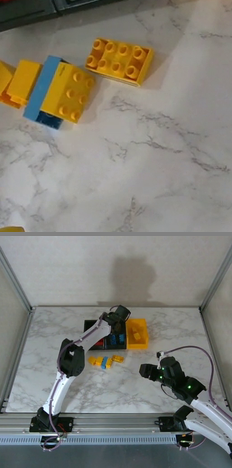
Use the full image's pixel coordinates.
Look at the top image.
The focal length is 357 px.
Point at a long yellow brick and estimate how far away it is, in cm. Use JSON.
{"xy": [119, 61], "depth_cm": 30.6}
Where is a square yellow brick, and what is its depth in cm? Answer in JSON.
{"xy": [73, 92], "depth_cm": 31.8}
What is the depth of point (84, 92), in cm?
33.2
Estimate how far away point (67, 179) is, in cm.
32.2
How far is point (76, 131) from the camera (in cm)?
33.4
